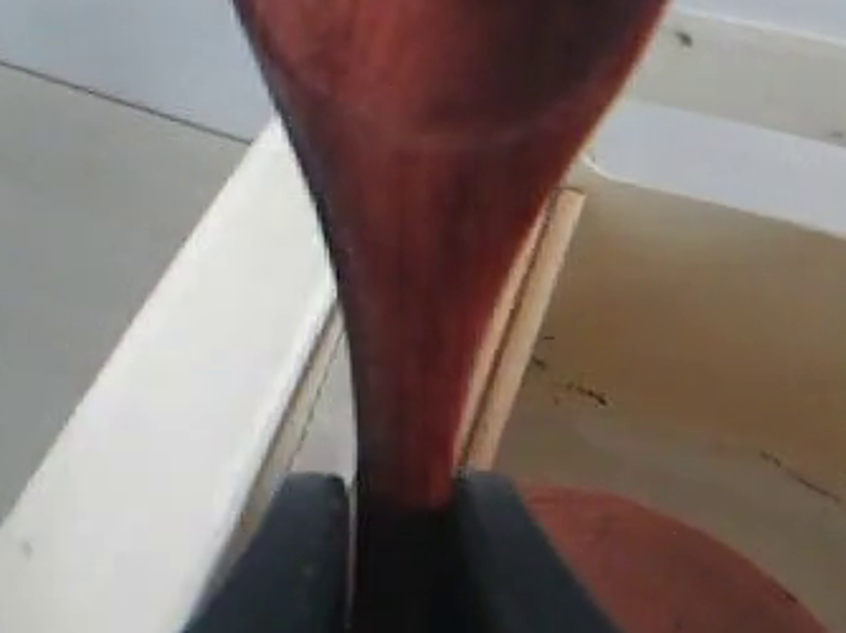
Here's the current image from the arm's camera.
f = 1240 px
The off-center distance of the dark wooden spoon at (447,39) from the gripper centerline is 3 mm right.
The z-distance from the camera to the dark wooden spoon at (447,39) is 95 mm.
